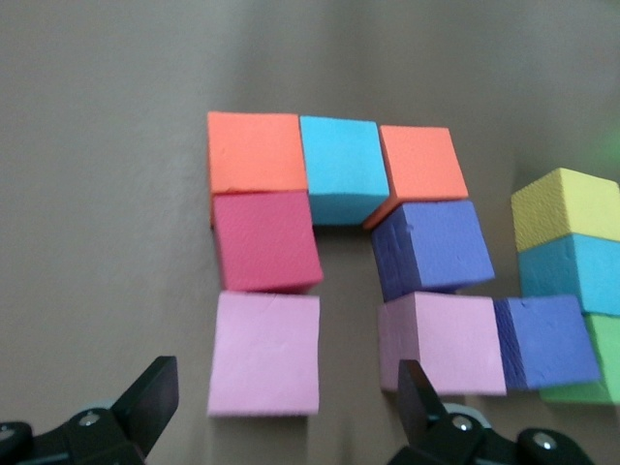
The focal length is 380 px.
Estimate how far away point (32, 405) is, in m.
0.22
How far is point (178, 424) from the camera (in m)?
0.24
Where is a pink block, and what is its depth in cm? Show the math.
Position in the image: (265, 354)
Opposite edges: (262, 415), (264, 294)
Span in pixels = √((264 − 262)² + (415 − 294)²) = 121 px
Real span ≈ 6.5 cm
Distance = focal length × real span ÷ span in pixels = 380 × 6.5 ÷ 121 = 20.4 cm
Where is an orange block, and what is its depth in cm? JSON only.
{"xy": [422, 169], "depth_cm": 27.5}
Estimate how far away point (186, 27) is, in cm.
33.9
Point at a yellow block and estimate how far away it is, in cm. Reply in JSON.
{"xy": [567, 202], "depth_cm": 30.5}
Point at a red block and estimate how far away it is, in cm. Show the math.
Position in the image: (267, 252)
Opposite edges: (265, 192), (270, 291)
Span in pixels = √((270 − 265)² + (291 − 192)²) = 99 px
Real span ≈ 6.2 cm
Distance = focal length × real span ÷ span in pixels = 380 × 6.2 ÷ 99 = 23.8 cm
